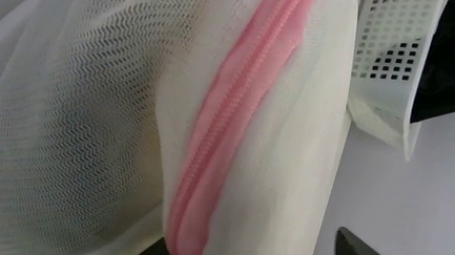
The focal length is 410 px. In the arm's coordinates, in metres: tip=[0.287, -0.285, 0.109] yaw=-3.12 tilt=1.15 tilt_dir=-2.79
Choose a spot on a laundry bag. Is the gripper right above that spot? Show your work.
Laundry bag: pixel (163, 91)
Spot straight below the gripper: (59, 177)
Gap right in the image ≈ -0.014 m, ignoring height (the point only appears right of the landing spot because of the viewpoint)
Gap up in the image ≈ 0.056 m
Image right, in the arm's axes = (cos(yaw), sin(yaw)) = (cos(-3.12), sin(-3.12)) = (-1.000, -0.022)
Image up, in the arm's axes = (-sin(yaw), cos(yaw)) = (0.022, -1.000)
Move = gap right × image right + gap up × image up = -0.014 × (-1.000, -0.022) + 0.056 × (0.022, -1.000) = (0.015, -0.056) m
Goal = tip + move = (0.287, -0.285) + (0.015, -0.056) = (0.302, -0.341) m
Distance to move = √(0.015² + (-0.056)²) = 0.058 m
Lined up (within 0.02 m)? 0.058 ≥ 0.02, so no
